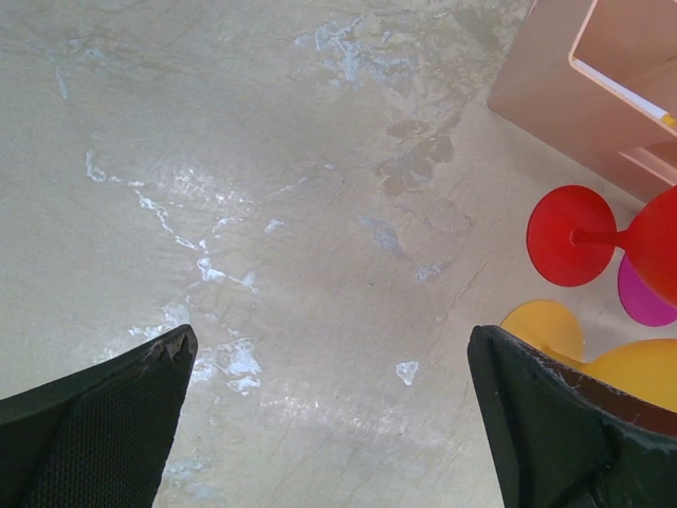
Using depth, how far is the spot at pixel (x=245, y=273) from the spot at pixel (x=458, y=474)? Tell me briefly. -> Close to 209 millimetres.
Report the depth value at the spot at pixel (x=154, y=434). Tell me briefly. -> 120 millimetres or so.
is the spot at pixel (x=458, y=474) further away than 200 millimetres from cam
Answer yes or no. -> yes
